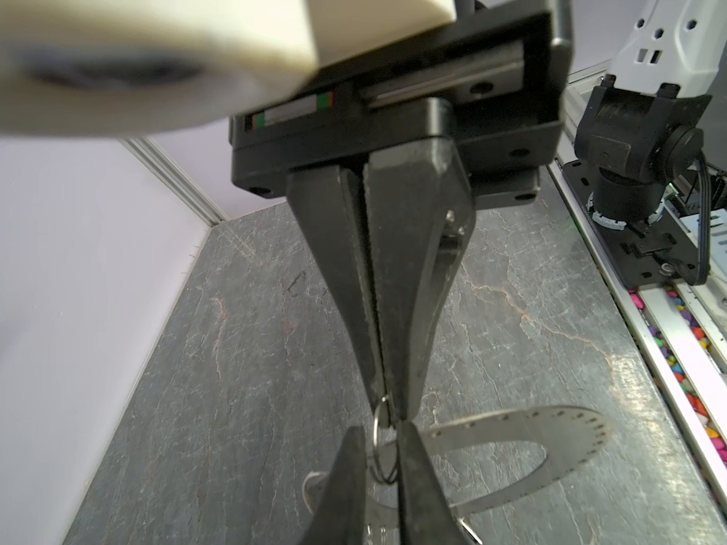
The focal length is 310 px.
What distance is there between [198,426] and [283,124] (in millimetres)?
466

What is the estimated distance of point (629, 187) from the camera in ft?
0.98

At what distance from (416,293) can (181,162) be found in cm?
77.7

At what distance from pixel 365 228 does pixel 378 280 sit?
1.6 cm

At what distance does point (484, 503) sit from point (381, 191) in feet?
0.93

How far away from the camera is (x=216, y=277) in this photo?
627 mm

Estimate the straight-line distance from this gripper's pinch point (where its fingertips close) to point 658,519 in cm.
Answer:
27.1

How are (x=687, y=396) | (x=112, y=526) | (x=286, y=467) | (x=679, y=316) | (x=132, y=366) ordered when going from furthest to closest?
(x=132, y=366)
(x=112, y=526)
(x=286, y=467)
(x=679, y=316)
(x=687, y=396)

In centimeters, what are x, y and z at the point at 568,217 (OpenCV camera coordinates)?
(26.1, -6.6, 37.9)

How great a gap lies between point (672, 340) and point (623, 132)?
18.3 centimetres

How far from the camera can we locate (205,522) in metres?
0.36

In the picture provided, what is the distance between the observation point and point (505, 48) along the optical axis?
0.07m

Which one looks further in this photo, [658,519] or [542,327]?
[542,327]

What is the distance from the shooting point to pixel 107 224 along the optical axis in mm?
588

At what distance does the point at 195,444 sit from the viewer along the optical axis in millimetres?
421

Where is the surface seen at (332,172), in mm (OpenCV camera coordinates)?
(-9, -26, 86)

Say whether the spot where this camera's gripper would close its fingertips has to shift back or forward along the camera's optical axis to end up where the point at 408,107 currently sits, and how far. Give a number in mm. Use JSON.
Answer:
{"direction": "back", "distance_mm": 18}

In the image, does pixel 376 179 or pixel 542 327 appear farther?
pixel 542 327

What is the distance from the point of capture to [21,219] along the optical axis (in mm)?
481

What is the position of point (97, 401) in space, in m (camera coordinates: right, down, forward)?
(-0.430, 0.195, 0.516)

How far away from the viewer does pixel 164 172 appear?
694 mm

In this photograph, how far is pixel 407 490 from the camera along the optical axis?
0.07m

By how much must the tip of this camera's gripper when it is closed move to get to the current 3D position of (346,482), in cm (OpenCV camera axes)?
(-0.7, -0.5, -2.4)

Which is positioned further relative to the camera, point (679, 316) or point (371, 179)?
point (679, 316)

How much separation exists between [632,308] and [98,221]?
81.0 cm

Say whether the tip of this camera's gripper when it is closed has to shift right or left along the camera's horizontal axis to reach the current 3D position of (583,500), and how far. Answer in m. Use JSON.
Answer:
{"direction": "right", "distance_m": 0.172}

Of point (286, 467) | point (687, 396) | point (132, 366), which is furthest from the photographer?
point (132, 366)
